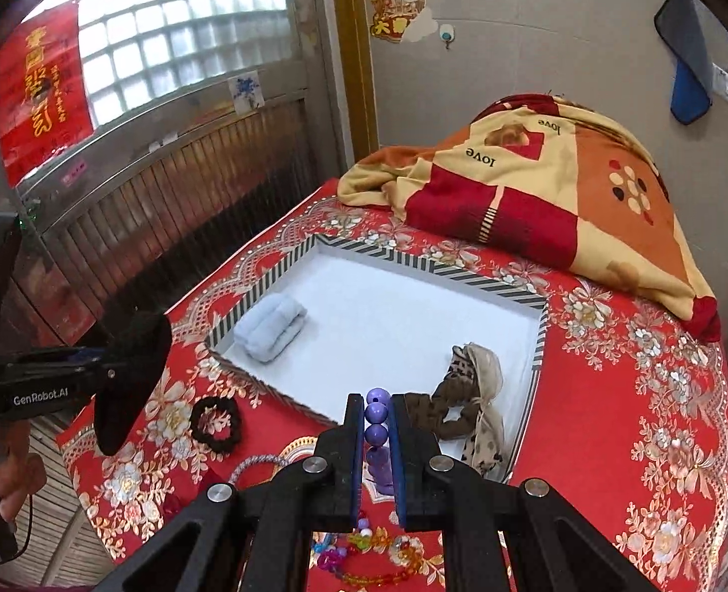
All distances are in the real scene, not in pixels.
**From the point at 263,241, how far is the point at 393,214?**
0.231 m

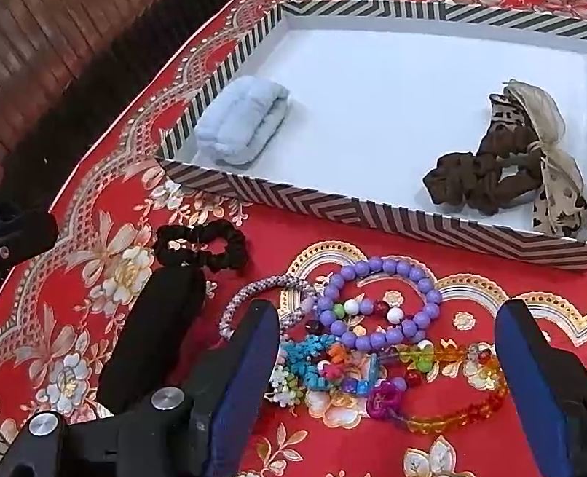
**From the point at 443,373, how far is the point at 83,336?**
0.273 m

